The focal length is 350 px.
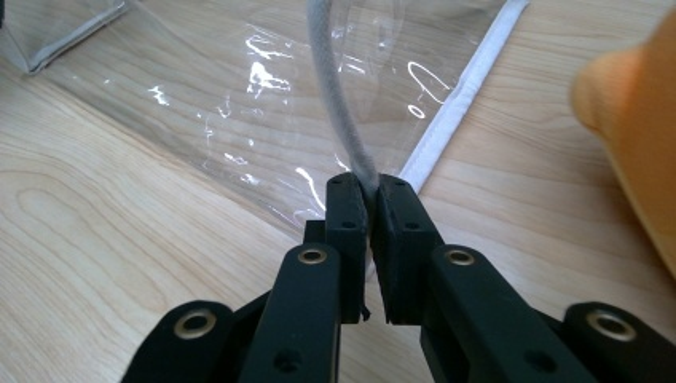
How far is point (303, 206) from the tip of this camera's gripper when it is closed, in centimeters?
4.0

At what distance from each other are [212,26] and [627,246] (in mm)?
244

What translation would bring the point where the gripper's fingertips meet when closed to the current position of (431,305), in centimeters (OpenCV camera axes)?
(1.1, 1.8, -3.8)

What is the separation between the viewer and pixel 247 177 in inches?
6.12

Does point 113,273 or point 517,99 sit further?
point 517,99

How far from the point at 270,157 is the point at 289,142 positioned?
12mm

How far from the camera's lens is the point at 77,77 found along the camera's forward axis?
20.6 cm

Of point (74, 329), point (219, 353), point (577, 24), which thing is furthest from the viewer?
point (577, 24)

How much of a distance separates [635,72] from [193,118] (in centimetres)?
17.8

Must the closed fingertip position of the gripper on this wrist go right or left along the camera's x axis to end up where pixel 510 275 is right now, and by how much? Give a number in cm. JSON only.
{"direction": "right", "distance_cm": 5.3}

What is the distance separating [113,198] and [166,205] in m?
0.026

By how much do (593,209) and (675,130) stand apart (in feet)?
0.180

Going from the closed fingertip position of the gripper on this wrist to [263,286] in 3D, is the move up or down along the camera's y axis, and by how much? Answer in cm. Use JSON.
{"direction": "down", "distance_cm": 2.9}

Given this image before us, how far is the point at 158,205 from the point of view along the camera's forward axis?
0.152m

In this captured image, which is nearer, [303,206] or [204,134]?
[303,206]

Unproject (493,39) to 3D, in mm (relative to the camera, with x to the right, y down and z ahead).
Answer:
(87, -85, 192)

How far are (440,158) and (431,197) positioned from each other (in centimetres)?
2.0

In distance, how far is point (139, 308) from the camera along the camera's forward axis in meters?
0.128

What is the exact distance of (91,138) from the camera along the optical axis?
0.583 ft

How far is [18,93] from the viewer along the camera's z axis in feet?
0.667

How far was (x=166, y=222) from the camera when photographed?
147 mm

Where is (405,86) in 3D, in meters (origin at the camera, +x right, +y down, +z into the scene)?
(0.035, -0.053, 0.176)

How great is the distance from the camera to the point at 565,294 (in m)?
0.119

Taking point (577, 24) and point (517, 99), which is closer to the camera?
point (517, 99)

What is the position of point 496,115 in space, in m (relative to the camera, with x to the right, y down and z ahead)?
(0.075, -0.036, 0.163)

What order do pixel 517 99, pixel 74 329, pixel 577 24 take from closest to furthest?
pixel 74 329, pixel 517 99, pixel 577 24

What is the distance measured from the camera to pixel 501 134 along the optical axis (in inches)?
6.17
